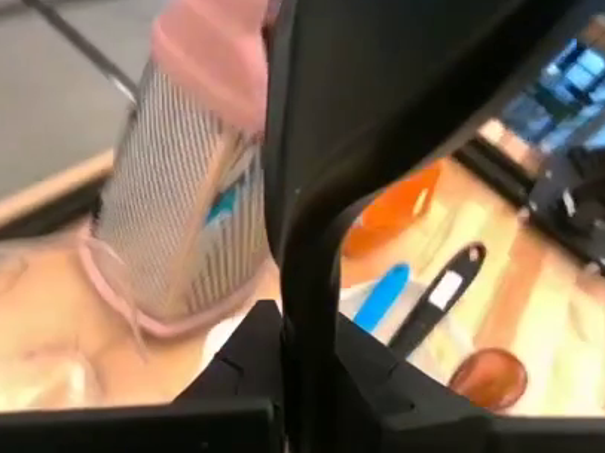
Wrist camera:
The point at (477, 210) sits 0.634 meters from the camera.
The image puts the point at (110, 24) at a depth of 1.985 meters.
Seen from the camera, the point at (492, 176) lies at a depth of 0.682 meters.
